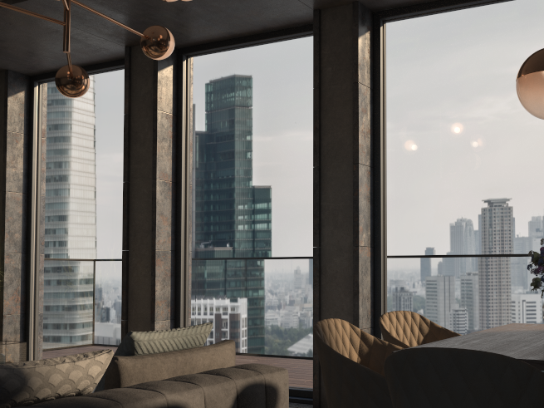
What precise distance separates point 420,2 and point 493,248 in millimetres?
1901

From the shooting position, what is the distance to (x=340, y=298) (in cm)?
534

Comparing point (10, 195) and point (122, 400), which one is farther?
point (10, 195)

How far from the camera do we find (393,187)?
548 centimetres

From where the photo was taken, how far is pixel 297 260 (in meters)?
5.88

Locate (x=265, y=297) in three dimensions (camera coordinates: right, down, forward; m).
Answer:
(-0.05, 0.77, 6.01)

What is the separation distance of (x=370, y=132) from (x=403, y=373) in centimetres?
390

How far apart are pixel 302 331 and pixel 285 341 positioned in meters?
0.18

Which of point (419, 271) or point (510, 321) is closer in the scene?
point (510, 321)

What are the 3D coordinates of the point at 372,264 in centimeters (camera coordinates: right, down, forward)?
(75, 45, 545)

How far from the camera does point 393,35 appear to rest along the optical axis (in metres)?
5.59

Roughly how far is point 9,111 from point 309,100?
325 centimetres

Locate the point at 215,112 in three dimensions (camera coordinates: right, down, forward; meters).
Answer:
(-0.48, -0.79, 6.44)

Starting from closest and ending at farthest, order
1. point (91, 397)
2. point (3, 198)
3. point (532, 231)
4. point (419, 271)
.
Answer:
point (91, 397) < point (532, 231) < point (419, 271) < point (3, 198)

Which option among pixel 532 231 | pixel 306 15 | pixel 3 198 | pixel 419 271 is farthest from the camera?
pixel 3 198

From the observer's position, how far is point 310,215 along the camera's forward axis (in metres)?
5.85

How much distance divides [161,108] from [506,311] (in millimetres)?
3356

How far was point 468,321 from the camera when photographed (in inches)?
200

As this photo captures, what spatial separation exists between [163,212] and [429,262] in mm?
2393

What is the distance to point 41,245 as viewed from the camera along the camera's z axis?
295 inches

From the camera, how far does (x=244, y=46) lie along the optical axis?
6.33 meters

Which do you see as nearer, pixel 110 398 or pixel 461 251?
pixel 110 398

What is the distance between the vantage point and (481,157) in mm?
5131
